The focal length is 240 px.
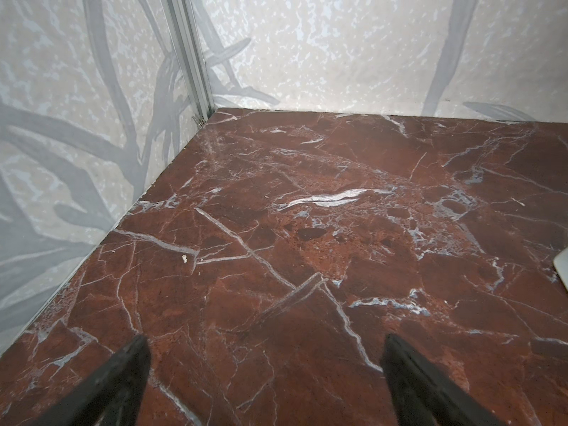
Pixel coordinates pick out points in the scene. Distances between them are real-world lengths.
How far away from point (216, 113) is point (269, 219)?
10.21 inches

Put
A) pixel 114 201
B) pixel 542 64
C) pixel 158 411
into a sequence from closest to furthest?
1. pixel 158 411
2. pixel 114 201
3. pixel 542 64

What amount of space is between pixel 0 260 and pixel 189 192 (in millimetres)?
182

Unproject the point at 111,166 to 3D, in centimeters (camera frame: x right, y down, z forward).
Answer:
(-23.1, -5.8, 30.1)

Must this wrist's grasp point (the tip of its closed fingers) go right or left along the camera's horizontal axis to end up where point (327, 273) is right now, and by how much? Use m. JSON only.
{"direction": "right", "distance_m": 0.044}

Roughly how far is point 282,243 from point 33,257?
0.259 metres

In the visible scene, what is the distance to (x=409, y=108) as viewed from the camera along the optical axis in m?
0.398

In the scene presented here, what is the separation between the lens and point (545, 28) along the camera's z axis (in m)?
0.311

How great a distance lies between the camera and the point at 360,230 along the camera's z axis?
234mm

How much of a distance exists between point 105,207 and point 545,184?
0.505 m

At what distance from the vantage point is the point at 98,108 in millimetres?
275

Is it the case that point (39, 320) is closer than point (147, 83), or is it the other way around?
point (39, 320)

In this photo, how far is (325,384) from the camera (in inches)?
6.08

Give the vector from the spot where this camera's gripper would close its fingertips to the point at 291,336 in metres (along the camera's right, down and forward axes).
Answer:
(0.013, 0.033, 0.079)

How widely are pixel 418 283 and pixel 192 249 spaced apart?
0.198 metres

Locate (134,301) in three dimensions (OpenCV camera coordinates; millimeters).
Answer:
(-126, 70, 192)

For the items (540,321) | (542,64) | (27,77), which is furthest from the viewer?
(542,64)

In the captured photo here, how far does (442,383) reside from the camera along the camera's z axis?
0.070 m

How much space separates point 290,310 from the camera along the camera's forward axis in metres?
0.185

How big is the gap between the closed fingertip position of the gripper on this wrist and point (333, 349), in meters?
0.092

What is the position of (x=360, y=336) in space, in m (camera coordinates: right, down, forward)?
(0.053, 0.081, 0.173)

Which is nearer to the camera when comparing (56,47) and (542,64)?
(56,47)

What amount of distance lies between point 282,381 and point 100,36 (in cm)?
38.3

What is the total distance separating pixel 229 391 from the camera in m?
0.152

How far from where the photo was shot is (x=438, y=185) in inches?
10.57

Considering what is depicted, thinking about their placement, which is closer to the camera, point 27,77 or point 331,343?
point 331,343

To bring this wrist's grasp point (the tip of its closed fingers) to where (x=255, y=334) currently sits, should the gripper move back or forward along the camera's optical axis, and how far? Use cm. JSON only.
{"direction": "forward", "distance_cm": 8.0}
